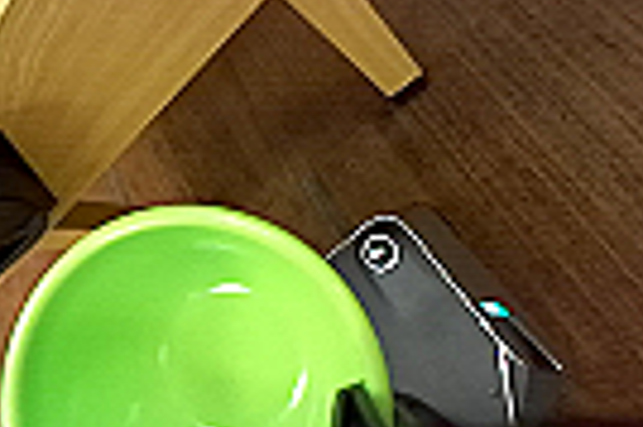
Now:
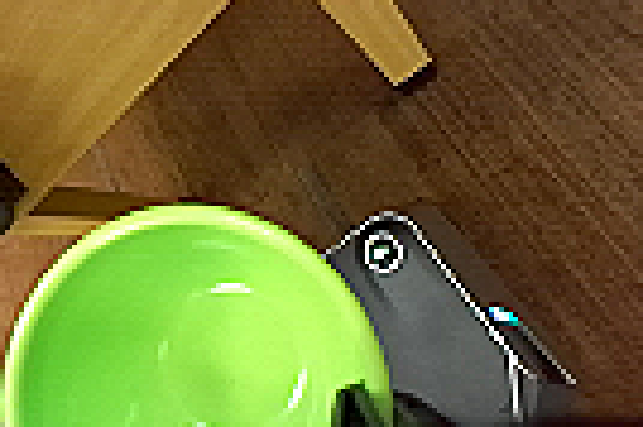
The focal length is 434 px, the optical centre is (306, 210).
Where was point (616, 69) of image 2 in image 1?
[596, 75]
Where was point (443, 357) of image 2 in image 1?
[438, 348]
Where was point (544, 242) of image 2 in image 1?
[535, 240]
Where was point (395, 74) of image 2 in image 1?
[389, 86]
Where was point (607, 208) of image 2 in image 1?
[593, 206]
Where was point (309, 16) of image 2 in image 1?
[306, 35]
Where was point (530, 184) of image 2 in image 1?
[520, 186]
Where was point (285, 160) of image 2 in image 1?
[289, 170]
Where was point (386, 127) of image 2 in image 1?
[382, 136]
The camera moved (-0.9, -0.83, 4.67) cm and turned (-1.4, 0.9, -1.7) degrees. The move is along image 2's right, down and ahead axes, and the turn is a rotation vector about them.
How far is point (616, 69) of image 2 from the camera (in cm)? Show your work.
In image 1: (596, 75)
Lens distortion: small
Corrected for the turn = (596, 75) rotated by (1.4, -0.9, 1.7) degrees = (592, 73)
Parallax in x = 592 - 616 = -24 px
Pixels from centre = 592 - 306 = 286 px
Depth = (focal length · move right - pixels from centre · move ahead) / parallax = (434 · (-0.9) - 286 · 4.67) / (-24) = (-390.6 - 1335.62) / (-24) = -1726.22 / (-24) = 71.9 cm
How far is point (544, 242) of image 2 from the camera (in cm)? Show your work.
In image 1: (535, 240)
Lens distortion: small
Corrected for the turn = (535, 240) rotated by (1.4, -0.9, 1.7) degrees = (525, 236)
Parallax in x = 525 - 544 = -19 px
Pixels from centre = 525 - 306 = 219 px
Depth = (focal length · move right - pixels from centre · move ahead) / parallax = (434 · (-0.9) - 219 · 4.67) / (-19) = (-390.6 - 1022.73) / (-19) = -1413.33 / (-19) = 74.4 cm
